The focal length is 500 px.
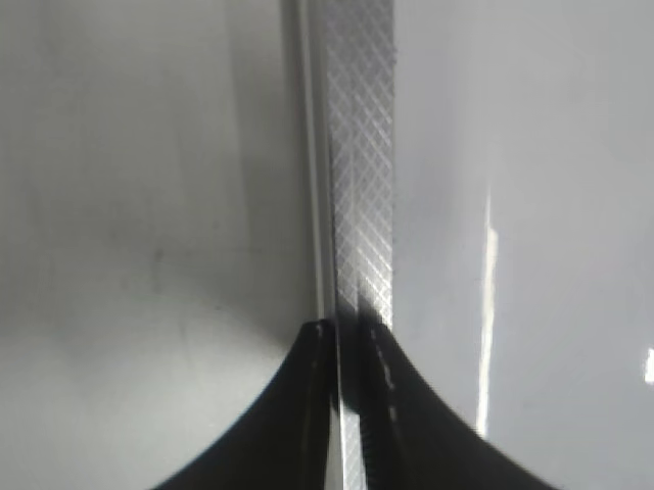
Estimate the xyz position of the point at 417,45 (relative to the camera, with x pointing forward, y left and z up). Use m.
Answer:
(0.110, -0.020, 0.040)

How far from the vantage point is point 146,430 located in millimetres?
119

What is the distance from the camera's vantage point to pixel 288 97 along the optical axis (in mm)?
107

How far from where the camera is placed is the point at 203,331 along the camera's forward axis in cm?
11.5

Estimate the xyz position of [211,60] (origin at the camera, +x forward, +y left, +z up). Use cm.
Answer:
(10.0, 2.3, 3.3)

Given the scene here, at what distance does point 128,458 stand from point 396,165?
96mm

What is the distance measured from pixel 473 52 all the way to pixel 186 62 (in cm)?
6.3

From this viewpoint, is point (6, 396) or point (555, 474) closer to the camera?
point (6, 396)

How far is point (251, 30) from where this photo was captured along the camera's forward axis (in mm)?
101

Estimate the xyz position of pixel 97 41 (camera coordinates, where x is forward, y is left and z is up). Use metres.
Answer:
(0.093, 0.042, 0.034)

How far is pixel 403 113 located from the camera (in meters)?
0.11

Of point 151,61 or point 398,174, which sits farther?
point 398,174

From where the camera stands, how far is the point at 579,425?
0.547 feet

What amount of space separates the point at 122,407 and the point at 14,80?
0.07 m

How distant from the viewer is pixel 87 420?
0.11 meters

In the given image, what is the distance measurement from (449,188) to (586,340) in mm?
73

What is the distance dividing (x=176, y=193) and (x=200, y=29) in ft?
0.11

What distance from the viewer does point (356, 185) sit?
4.32 inches

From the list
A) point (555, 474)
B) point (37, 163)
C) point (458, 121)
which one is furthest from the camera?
point (555, 474)

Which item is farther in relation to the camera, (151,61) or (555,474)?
(555,474)

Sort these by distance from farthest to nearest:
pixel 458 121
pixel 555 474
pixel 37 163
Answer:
pixel 555 474 > pixel 458 121 > pixel 37 163

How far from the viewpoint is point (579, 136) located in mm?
130

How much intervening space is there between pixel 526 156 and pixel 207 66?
0.08 meters
